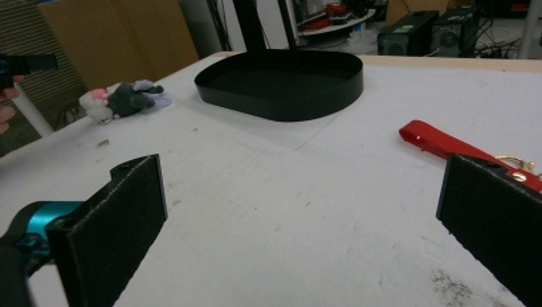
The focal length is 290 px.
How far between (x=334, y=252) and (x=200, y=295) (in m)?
0.092

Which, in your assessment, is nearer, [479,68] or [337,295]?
[337,295]

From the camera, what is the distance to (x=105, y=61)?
1.694 m

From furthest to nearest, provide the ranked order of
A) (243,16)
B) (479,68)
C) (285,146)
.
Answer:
(243,16) > (479,68) > (285,146)

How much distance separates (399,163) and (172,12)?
6.519 ft

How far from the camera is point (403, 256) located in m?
0.176

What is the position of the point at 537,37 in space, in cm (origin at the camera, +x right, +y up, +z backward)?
(128.0, 55.8, -138.2)

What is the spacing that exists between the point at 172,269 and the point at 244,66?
0.423m

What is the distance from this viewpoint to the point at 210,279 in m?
0.195

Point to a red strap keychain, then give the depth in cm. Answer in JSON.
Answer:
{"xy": [433, 139], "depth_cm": 23.7}

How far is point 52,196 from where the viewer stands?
34.1cm

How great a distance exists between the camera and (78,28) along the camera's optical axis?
1571 mm

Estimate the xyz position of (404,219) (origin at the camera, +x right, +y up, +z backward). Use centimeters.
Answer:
(9.2, -4.5, -19.7)

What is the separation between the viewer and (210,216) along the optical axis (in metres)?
0.247

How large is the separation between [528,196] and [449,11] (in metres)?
1.897

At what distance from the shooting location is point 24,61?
1.179 ft

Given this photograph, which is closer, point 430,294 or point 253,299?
point 430,294

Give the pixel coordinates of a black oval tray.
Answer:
(281, 99)

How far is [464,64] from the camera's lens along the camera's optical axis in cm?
36.5
